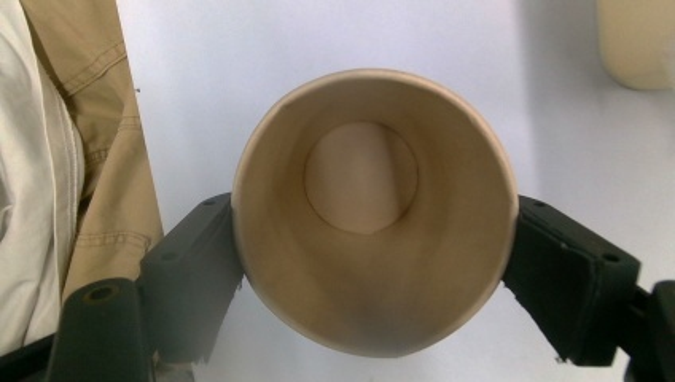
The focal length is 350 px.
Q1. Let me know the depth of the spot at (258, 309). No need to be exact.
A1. 8 inches from the camera.

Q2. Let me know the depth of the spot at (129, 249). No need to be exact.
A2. 11 inches from the camera.

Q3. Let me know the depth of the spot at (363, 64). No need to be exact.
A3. 7 inches from the camera.

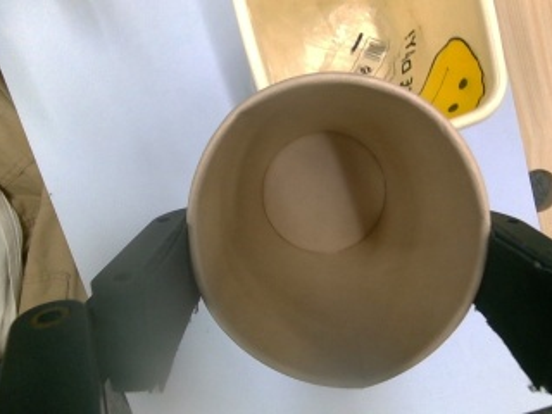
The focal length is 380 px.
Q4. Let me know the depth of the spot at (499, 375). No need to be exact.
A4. 17 inches from the camera.

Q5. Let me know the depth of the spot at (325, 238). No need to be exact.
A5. 6 inches from the camera.

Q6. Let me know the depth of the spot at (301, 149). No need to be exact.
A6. 6 inches from the camera.

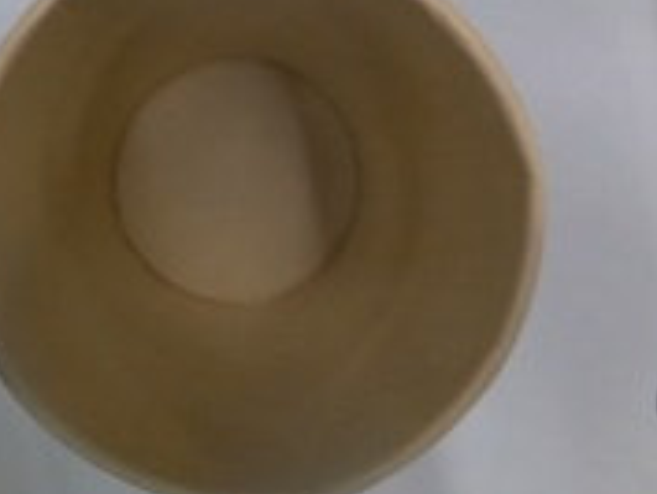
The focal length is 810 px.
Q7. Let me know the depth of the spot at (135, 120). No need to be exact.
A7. 7 inches from the camera.

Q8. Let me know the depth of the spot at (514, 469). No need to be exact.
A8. 8 inches from the camera.

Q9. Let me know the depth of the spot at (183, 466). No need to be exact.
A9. 4 inches from the camera.

